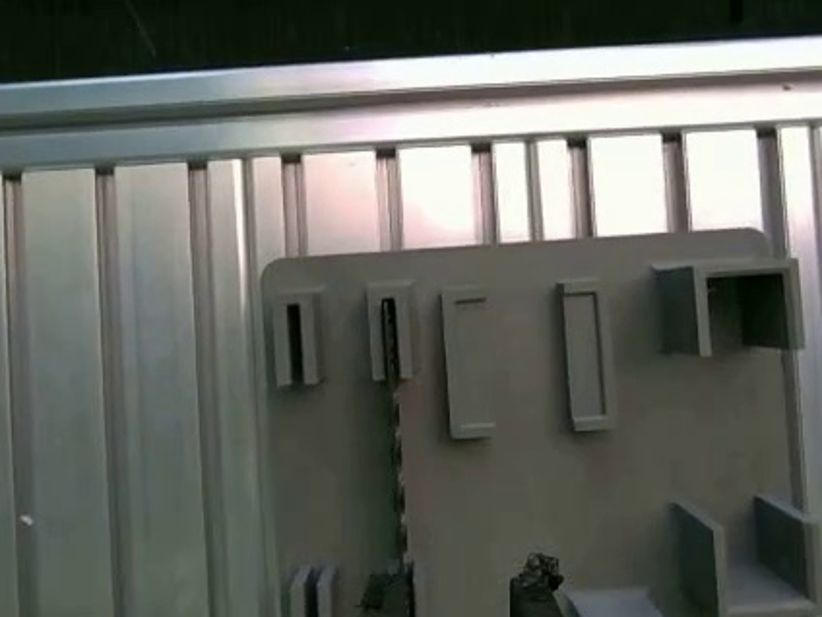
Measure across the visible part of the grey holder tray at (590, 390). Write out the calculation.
True span ≈ 20.8 cm
Edges: (275, 500), (790, 466)
Span in the image = √((790 - 275)² + (500 - 466)²) = 516 px
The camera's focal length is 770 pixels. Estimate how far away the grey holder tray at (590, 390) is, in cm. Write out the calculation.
Depth = focal length × true span / span in the image = 770 × 20.8 / 516 = 31.0 cm
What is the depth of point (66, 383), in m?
0.317
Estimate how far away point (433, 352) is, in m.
0.310
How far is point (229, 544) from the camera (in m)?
0.315
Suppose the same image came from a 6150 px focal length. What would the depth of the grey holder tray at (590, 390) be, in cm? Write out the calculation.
Depth = focal length × true span / span in the image = 6150 × 20.8 / 516 = 247.9 cm
